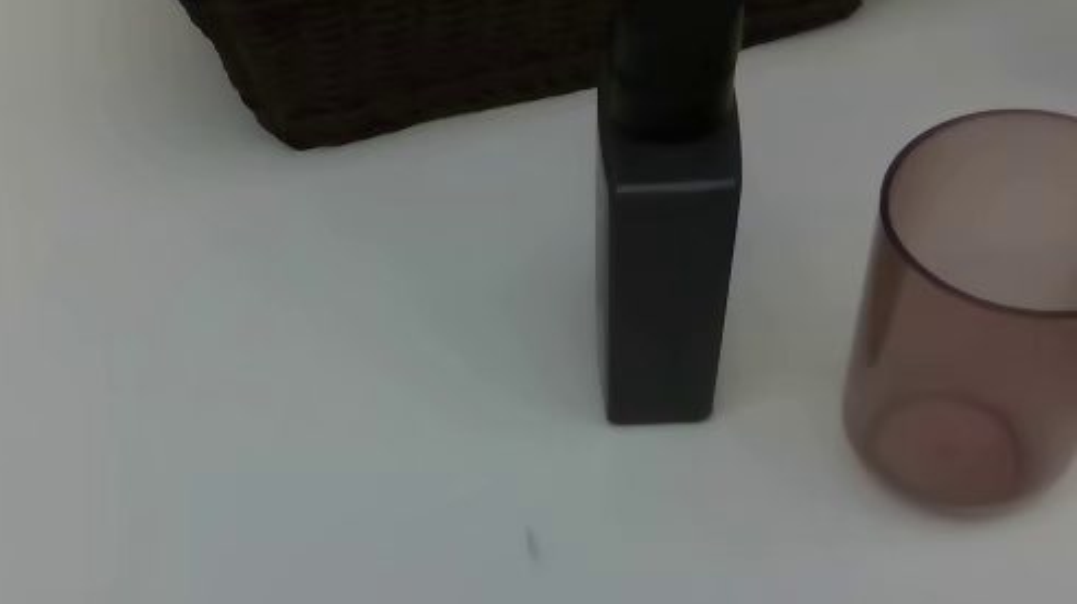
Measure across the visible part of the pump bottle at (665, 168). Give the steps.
Real size ~ 3.5 cm
Edge pixels: (603, 168), (740, 168)
Apparent size = 740 - 603 = 137 px
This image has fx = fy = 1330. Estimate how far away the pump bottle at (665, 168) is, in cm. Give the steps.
Depth = focal length * real size / apparent size = 1330 * 3.5 / 137 = 34.0 cm
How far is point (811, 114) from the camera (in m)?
0.498
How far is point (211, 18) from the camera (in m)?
0.453
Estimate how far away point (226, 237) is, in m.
0.493
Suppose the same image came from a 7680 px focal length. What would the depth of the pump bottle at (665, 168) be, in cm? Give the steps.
Depth = focal length * real size / apparent size = 7680 * 3.5 / 137 = 196.2 cm
